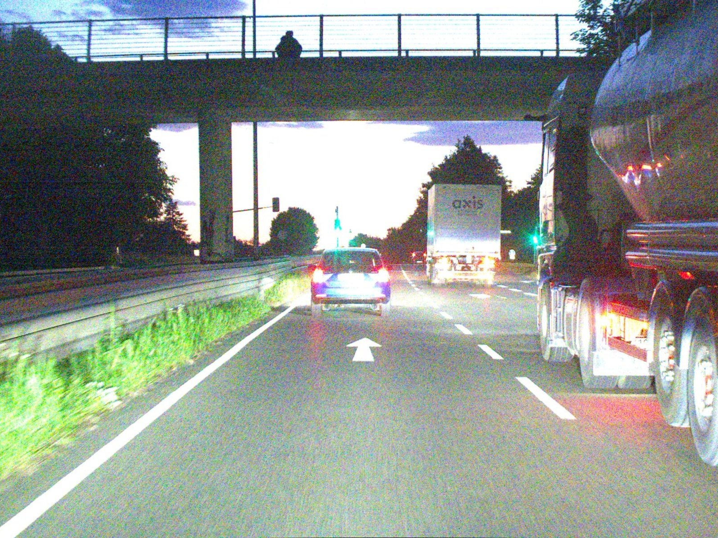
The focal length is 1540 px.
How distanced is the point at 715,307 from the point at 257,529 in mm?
3955

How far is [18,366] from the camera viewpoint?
36.6 feet

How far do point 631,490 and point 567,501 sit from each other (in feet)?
2.16

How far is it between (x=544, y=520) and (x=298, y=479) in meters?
1.92

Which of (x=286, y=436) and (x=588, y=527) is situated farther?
(x=286, y=436)

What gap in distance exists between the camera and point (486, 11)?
3534 centimetres

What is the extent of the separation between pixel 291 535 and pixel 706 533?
2.15 meters

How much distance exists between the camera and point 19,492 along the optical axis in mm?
9056

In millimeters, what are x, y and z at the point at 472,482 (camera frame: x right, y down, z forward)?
(709, 1326, 9620)

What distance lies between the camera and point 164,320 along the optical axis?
779 inches

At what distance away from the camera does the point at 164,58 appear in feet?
117

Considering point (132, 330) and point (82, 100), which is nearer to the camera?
point (132, 330)

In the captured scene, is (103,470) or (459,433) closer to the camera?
(103,470)

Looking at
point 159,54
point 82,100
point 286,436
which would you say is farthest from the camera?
point 159,54

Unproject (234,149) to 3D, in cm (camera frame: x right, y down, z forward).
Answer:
(-300, -288, 3728)

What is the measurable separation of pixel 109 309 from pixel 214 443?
16.5 feet

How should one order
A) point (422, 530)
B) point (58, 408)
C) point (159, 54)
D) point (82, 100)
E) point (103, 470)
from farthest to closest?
point (159, 54)
point (82, 100)
point (58, 408)
point (103, 470)
point (422, 530)

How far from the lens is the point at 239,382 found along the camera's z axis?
52.9 feet

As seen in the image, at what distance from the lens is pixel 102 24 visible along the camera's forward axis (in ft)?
118

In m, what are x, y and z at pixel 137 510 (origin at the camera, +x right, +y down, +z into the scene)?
(-1.24, 1.34, 8.63)

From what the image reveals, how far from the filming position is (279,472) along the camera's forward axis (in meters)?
10.1

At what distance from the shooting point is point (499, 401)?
14.3m

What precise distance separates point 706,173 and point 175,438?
14.4ft
